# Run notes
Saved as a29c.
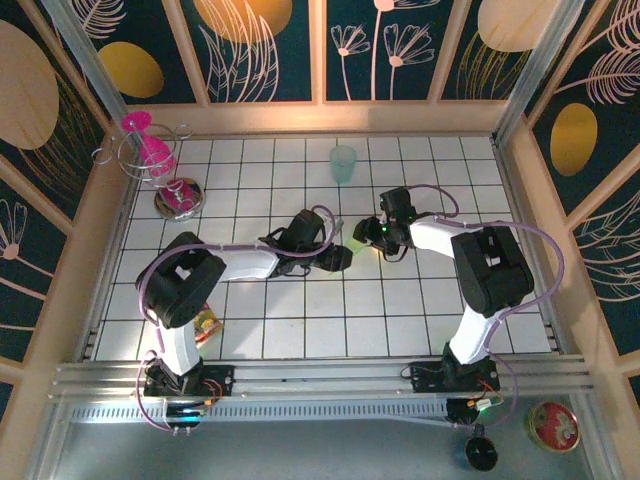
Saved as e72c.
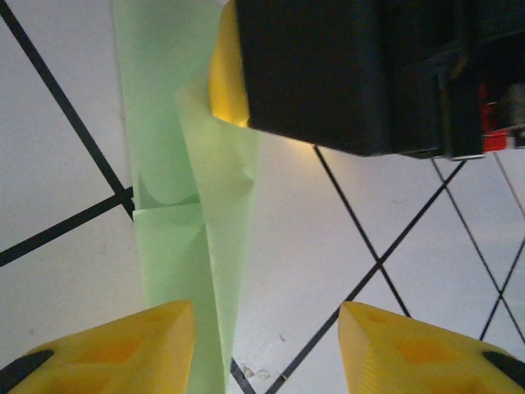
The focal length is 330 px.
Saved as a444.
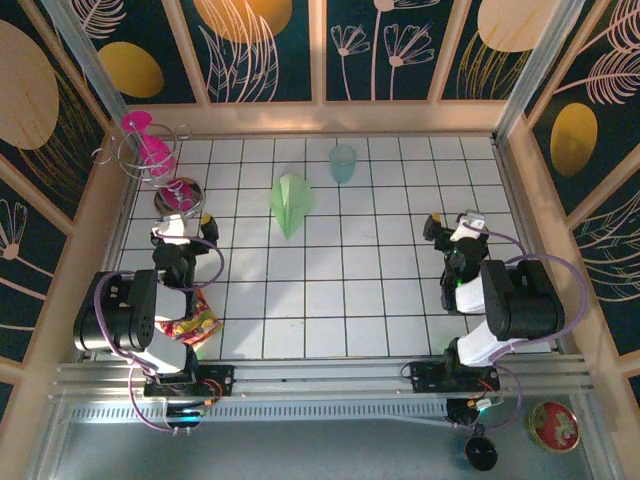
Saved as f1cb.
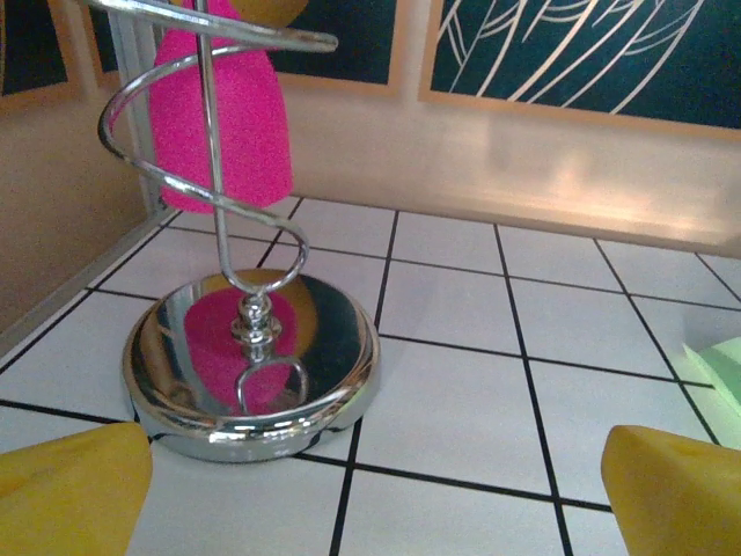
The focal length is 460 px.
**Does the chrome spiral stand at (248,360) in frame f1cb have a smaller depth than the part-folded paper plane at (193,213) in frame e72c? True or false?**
False.

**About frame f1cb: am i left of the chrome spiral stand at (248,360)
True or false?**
False.

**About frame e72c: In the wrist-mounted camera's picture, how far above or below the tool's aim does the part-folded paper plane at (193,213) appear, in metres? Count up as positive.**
+0.007

